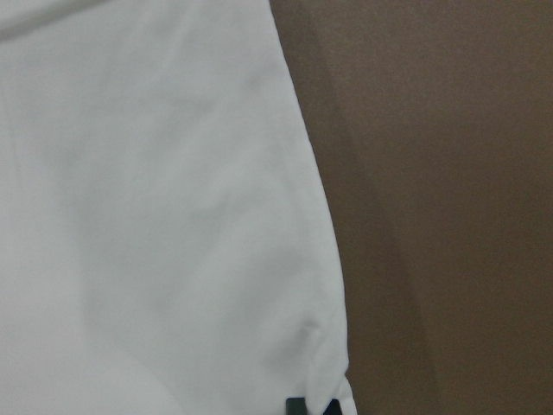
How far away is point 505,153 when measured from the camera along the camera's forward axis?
0.548 ft

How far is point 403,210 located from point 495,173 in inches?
1.61

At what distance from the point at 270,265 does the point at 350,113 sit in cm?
7.4

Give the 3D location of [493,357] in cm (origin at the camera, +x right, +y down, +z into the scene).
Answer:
(9.0, 6.3, 16.7)

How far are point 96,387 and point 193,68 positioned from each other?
148mm

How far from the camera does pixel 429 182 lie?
0.170 m

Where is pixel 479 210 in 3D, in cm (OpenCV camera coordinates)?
(8.5, 0.2, 16.8)

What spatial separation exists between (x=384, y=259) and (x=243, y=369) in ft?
0.251

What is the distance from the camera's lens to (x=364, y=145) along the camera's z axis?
6.77 inches

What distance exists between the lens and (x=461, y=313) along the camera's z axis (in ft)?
0.551

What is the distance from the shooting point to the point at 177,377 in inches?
6.91

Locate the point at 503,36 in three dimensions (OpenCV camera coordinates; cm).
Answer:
(9.5, -7.1, 16.7)

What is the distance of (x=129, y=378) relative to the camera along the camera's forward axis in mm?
177

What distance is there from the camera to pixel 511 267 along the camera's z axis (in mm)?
167

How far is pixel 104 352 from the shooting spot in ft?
0.584

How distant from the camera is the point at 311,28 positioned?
174 millimetres

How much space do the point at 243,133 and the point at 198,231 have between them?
47 mm

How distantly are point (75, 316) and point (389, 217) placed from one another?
0.145 metres
